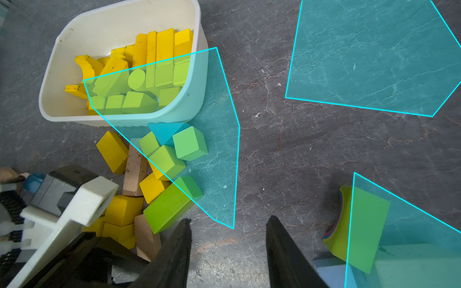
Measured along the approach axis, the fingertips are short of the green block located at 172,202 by 0.072 m.
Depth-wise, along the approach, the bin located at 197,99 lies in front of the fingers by 0.144 m.
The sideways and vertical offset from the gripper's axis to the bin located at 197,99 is 0.039 m left and 0.038 m up.
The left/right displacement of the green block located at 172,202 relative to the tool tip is 0.063 m left.
